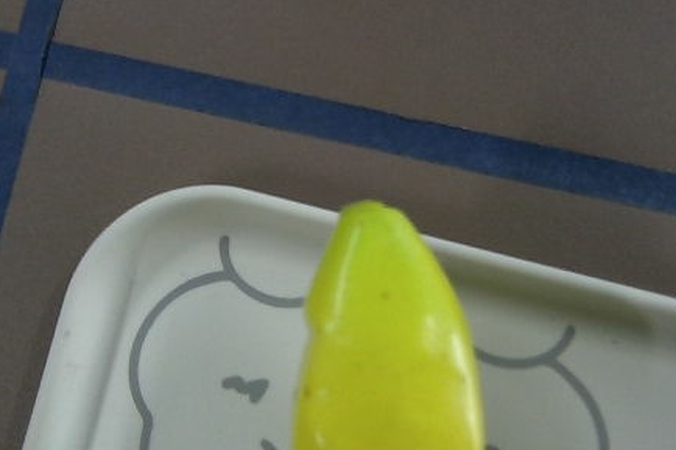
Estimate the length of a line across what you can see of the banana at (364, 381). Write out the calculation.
Actual size ~ 3.1 cm
Edges: (301, 381), (477, 381)
Size in the image = 477 - 301 = 176 px
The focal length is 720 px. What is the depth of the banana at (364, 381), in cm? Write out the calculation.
Distance = focal length * actual size / size in the image = 720 * 3.1 / 176 = 12.7 cm
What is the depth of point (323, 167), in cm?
17.8
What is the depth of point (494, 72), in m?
0.177
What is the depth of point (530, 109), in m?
0.176
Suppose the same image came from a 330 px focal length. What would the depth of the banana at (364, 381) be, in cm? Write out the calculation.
Distance = focal length * actual size / size in the image = 330 * 3.1 / 176 = 5.8 cm
